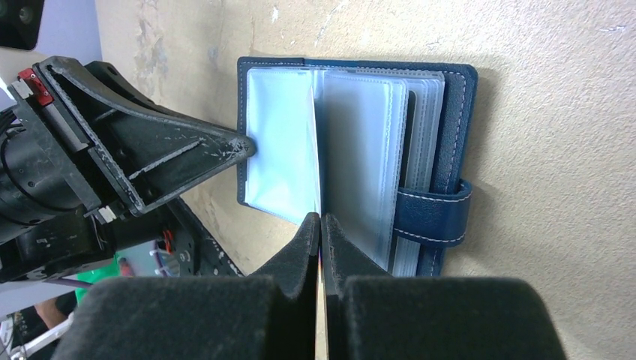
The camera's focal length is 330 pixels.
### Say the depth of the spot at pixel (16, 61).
Approx. 191 mm

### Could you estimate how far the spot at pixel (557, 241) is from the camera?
Approx. 116 mm

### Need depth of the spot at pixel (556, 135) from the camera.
Approx. 109 mm

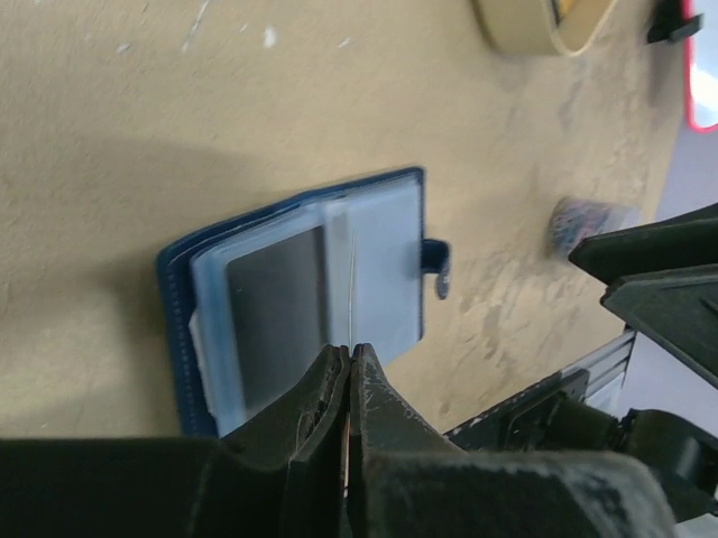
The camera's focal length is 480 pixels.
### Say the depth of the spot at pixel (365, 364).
Approx. 119 mm

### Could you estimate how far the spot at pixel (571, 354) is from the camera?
Approx. 531 mm

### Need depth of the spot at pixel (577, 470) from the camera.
Approx. 31 mm

